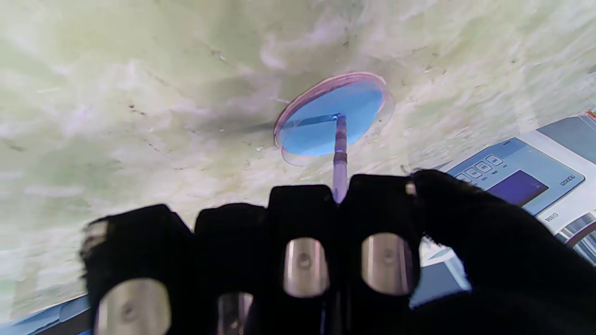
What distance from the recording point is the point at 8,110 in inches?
3.69

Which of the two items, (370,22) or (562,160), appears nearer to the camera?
(370,22)

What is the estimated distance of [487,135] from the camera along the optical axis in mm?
430

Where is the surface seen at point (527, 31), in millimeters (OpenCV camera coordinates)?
(171, -101, 184)

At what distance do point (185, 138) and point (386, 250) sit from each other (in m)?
0.12

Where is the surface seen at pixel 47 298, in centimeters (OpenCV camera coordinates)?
(-32.0, 16.8, 31.9)

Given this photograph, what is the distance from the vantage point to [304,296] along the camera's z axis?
0.228ft

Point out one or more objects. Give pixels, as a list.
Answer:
- glass rod (340, 157)

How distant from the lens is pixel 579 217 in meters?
0.52

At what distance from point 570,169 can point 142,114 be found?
84.8 centimetres

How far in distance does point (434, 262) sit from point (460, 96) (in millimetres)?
343

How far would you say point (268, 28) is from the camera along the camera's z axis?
105mm

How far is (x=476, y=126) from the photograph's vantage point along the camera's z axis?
1.172ft

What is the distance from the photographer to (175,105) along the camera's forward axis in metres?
0.12

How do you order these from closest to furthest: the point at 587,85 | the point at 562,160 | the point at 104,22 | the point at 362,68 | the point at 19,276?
the point at 104,22
the point at 362,68
the point at 19,276
the point at 587,85
the point at 562,160

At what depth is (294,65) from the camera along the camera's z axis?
0.421 ft

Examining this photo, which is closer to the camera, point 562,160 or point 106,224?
point 106,224

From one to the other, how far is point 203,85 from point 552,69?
364 millimetres
